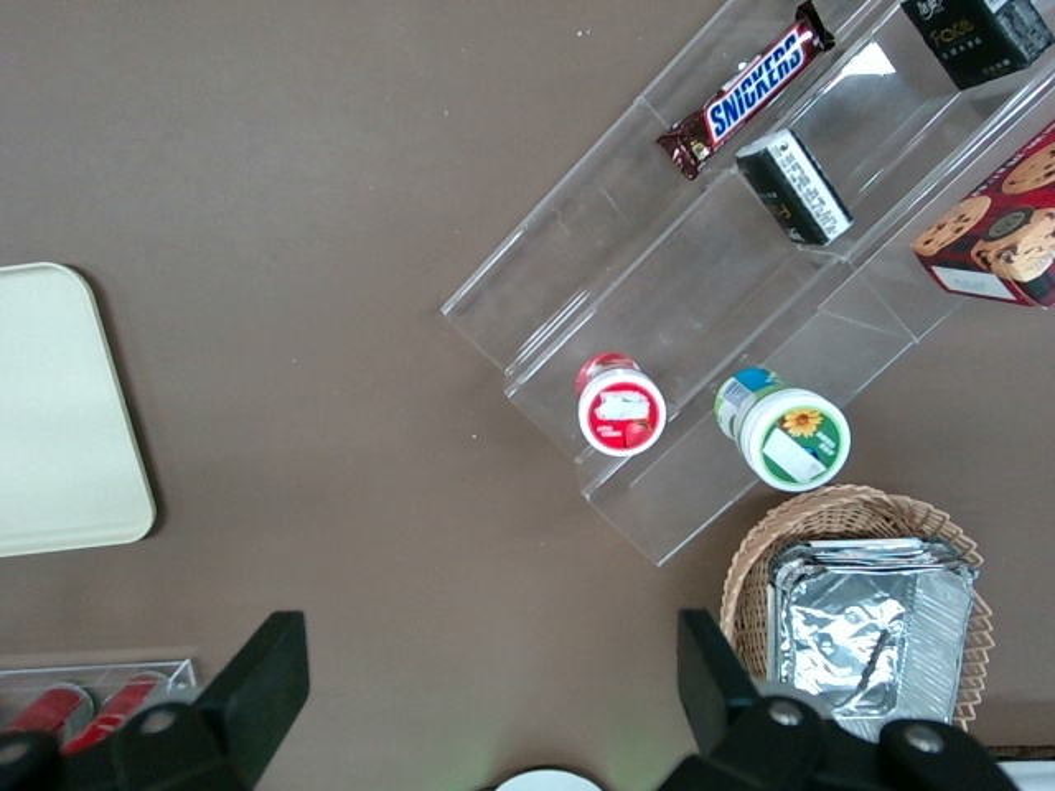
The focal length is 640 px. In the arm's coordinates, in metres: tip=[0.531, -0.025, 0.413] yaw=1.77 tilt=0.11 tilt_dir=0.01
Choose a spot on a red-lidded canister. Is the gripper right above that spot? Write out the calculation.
Red-lidded canister: pixel (622, 407)
Spot straight below the gripper: (532, 365)
Error right in the image ≈ 0.058 m
Error up in the image ≈ -0.012 m
Image right, in the arm's axes = (cos(yaw), sin(yaw)) = (cos(1.77), sin(1.77)) = (-0.198, 0.980)
Image up, in the arm's axes = (-sin(yaw), cos(yaw)) = (-0.980, -0.198)
Move = error right · image right + error up · image up = 0.058 · (-0.198, 0.980) + (-0.012) · (-0.980, -0.198) = (0.000, 0.059) m
Goal = tip + move = (0.531, -0.025) + (0.000, 0.059) = (0.531, 0.034) m
Distance to move = √(0.000² + 0.059²) = 0.059 m
Lined up (within 0.02 m)? 0.059 ≥ 0.02, so no
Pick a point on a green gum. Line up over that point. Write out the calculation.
Green gum: pixel (788, 434)
Spot straight below the gripper: (532, 365)
Error right in the image ≈ 0.139 m
Error up in the image ≈ -0.012 m
Image right, in the arm's axes = (cos(yaw), sin(yaw)) = (cos(1.77), sin(1.77)) = (-0.198, 0.980)
Image up, in the arm's axes = (-sin(yaw), cos(yaw)) = (-0.980, -0.198)
Move = error right · image right + error up · image up = 0.139 · (-0.198, 0.980) + (-0.012) · (-0.980, -0.198) = (-0.016, 0.139) m
Goal = tip + move = (0.531, -0.025) + (-0.016, 0.139) = (0.515, 0.114) m
Distance to move = √((-0.016)² + 0.139²) = 0.140 m
Lined up before moving (within 0.02 m)? 0.140 ≥ 0.02, so no
